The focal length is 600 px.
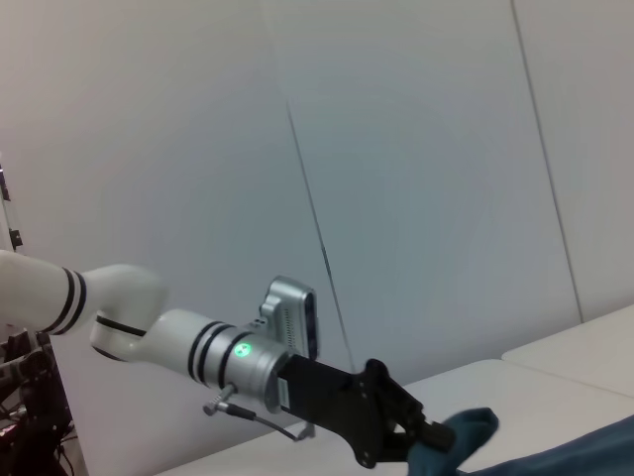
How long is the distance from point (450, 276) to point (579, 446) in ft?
1.621

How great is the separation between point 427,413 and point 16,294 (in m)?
0.526

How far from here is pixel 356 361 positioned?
1.003 metres

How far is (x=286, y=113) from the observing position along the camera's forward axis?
957mm

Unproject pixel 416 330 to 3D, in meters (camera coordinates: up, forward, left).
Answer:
(-0.152, 1.024, -0.160)

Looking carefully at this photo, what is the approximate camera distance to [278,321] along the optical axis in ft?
1.869

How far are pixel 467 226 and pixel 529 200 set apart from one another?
124 mm

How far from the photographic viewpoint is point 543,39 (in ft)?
3.456

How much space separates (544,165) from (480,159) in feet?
0.391

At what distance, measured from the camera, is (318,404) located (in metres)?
0.502

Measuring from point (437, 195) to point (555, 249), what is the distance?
240mm

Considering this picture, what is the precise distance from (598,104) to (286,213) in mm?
595

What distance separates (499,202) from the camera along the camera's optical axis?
3.445 ft

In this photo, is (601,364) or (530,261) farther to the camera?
(530,261)

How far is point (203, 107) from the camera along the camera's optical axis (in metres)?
0.923

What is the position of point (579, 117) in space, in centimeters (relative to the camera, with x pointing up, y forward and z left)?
(21.9, 107.3, -45.4)

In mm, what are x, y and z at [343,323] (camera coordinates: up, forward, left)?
(-137, 996, -34)

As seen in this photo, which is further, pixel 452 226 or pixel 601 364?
pixel 452 226

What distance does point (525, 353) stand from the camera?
3.143 feet

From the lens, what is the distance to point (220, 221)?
0.938m
